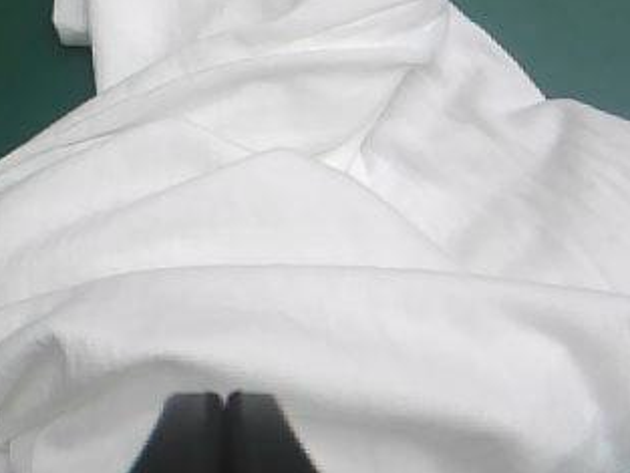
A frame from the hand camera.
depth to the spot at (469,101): 338 mm
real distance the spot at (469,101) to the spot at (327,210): 69 mm
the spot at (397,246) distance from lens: 302 mm
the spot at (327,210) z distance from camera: 304 mm
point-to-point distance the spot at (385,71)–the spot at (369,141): 23 mm
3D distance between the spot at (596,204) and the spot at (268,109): 105 mm
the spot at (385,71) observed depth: 326 mm
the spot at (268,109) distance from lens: 322 mm
